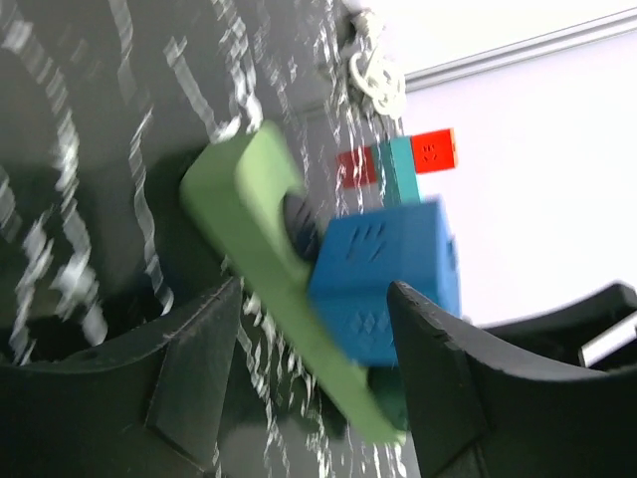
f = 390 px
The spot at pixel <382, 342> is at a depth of 19cm.
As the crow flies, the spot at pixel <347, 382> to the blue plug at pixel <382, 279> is 10cm.
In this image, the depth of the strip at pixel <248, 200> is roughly 15cm.
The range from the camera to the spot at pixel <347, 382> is 23cm.
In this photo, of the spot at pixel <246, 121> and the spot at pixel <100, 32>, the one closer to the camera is the spot at pixel <100, 32>.
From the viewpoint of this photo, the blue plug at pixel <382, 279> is 16cm away.
